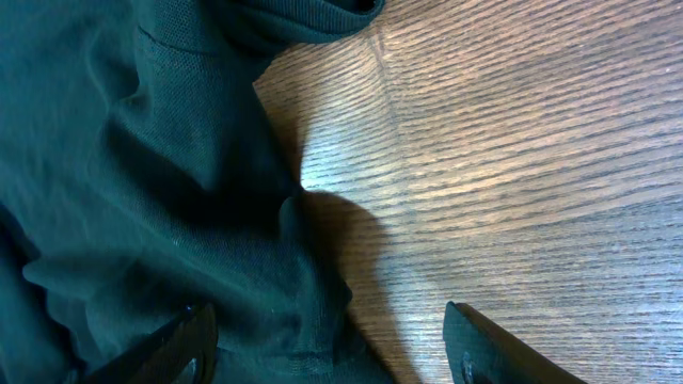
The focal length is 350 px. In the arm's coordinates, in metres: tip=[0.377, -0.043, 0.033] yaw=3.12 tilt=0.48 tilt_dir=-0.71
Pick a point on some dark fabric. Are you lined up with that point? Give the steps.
Dark fabric: pixel (155, 225)
Where the gripper would land: (381, 264)
Offset right in the image ~ -0.083 m
Offset up in the image ~ 0.014 m
Image right, in the arm's axes = (cos(yaw), sin(yaw)) = (cos(3.12), sin(3.12)) = (-1.000, 0.022)
Image up, in the arm's axes = (-sin(yaw), cos(yaw)) = (-0.022, -1.000)
Move = offset right * image right + offset up * image up = -0.083 * (-1.000, 0.022) + 0.014 * (-0.022, -1.000) = (0.083, -0.016) m
Goal = tip + move = (0.377, -0.043) + (0.083, -0.016) = (0.460, -0.059) m
Distance to move = sqrt(0.083**2 + (-0.016)**2) = 0.085 m
Lined up (within 0.02 m)? 0.085 >= 0.02, so no
